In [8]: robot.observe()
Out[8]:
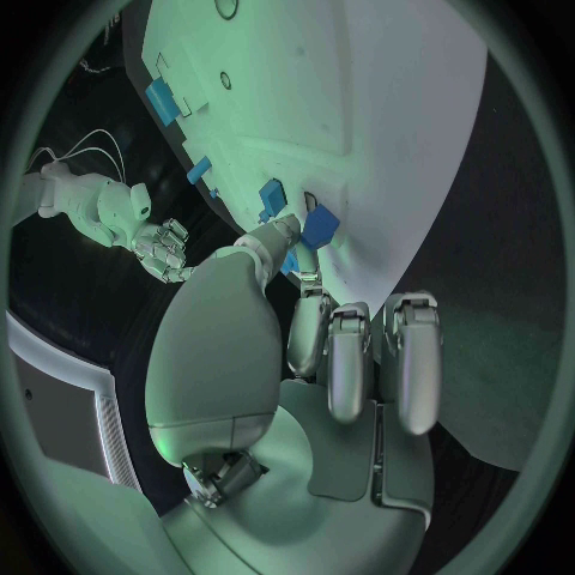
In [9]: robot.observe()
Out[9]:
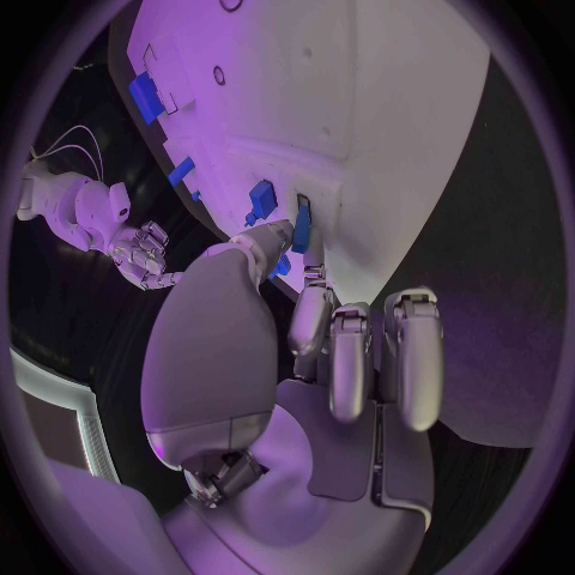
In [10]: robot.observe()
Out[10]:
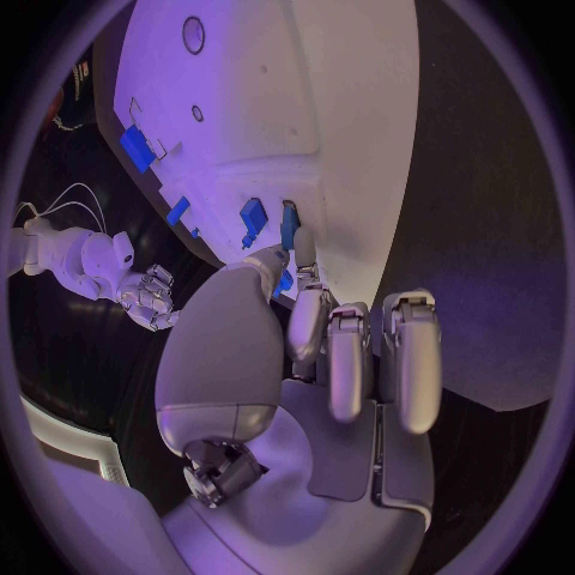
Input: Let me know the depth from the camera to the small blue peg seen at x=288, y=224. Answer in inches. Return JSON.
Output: {"value_in": 4.6}
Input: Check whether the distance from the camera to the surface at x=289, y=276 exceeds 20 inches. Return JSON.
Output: {"value": false}
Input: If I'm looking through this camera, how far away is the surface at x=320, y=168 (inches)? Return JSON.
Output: {"value_in": 3.6}
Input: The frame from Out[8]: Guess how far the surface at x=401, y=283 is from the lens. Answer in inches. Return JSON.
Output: {"value_in": 4.3}
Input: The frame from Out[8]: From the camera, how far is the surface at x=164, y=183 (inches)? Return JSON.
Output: {"value_in": 25.5}
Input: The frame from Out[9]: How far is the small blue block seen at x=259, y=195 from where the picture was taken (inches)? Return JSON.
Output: {"value_in": 4.7}
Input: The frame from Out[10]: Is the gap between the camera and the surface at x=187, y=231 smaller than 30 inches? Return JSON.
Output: {"value": true}
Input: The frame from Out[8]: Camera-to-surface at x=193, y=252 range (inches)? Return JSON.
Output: {"value_in": 33.2}
